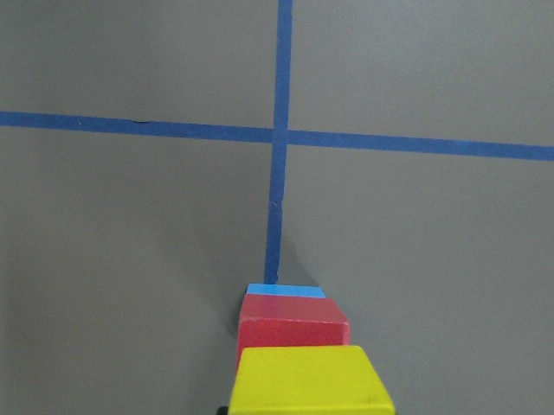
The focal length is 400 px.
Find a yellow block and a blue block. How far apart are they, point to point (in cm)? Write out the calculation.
Yellow block: pixel (306, 379), depth ≈ 14.0 cm
Blue block: pixel (268, 287), depth ≈ 27.1 cm
Gap in the image plane ≈ 1.7 cm
Depth gap = 27.1 - 14.0 = 13.1 cm
Distance = sqrt(gap in the image plane^2 + depth gap^2) = sqrt(1.7^2 + 13.1^2) = 13.2 cm
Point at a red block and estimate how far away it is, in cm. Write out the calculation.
Pixel: (273, 320)
Edge pixels: (239, 328), (349, 328)
Size in pixels = 349 - 239 = 110 px
Real size ≈ 5.2 cm
Depth = focal length * real size / size in pixels = 400 * 5.2 / 110 = 18.9 cm
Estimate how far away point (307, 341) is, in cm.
18.7
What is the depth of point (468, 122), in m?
0.279
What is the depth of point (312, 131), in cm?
27.7
